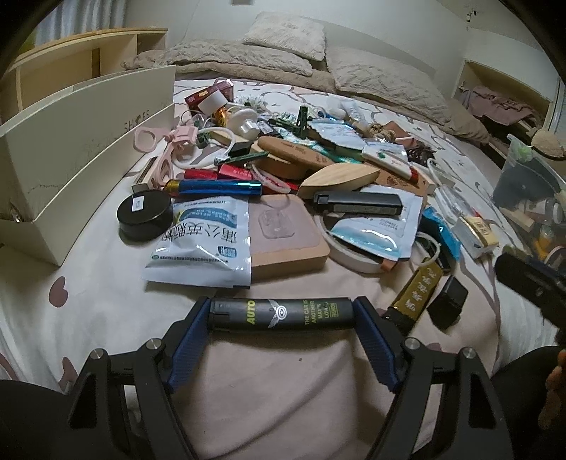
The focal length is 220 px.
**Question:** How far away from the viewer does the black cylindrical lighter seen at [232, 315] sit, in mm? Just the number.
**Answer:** 103

